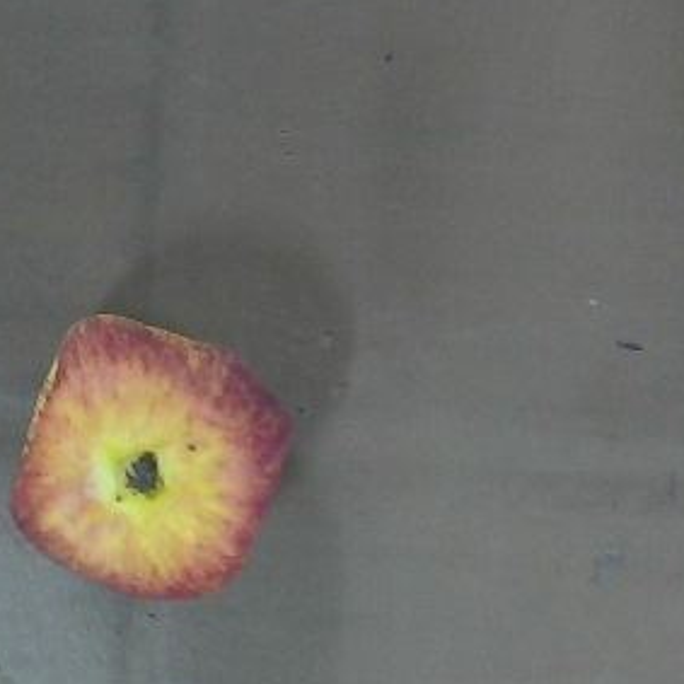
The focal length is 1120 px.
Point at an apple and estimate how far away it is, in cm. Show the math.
Pixel: (158, 443)
Endpoints: (109, 585), (191, 339)
Size in pixels = sqrt((191 - 109)**2 + (585 - 339)**2) = 259 px
Real size ~ 5.9 cm
Distance = focal length * real size / size in pixels = 1120 * 5.9 / 259 = 25.5 cm
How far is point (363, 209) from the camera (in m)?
0.305
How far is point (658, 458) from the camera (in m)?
0.310
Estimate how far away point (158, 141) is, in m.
0.303
